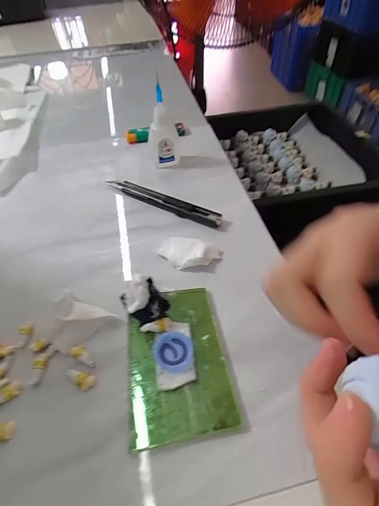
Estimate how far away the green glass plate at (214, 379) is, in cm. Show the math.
Endpoints: (184, 289), (184, 441)
True size ≈ 10.5 cm
Size in the image = 441 − 289 = 152 px
Focal length ≈ 300 px
Depth = focal length × true size / size in the image = 300 × 10.5 / 152 = 20.7 cm
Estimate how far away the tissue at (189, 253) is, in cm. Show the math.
Endpoints: (156, 251), (222, 257)
True size ≈ 5.8 cm
Size in the image = √((222 − 156)² + (257 − 251)²) = 66 px
Depth = focal length × true size / size in the image = 300 × 5.8 / 66 = 26.4 cm
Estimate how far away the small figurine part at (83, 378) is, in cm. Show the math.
Endpoints: (67, 372), (95, 385)
True size ≈ 2.1 cm
Size in the image = √((95 − 67)² + (385 − 372)²) = 31 px
Depth = focal length × true size / size in the image = 300 × 2.1 / 31 = 20.3 cm
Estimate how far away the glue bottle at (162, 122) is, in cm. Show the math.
Endpoints: (157, 73), (167, 167)
True size ≈ 10.4 cm
Size in the image = √((167 − 157)² + (167 − 73)²) = 95 px
Depth = focal length × true size / size in the image = 300 × 10.4 / 95 = 32.8 cm
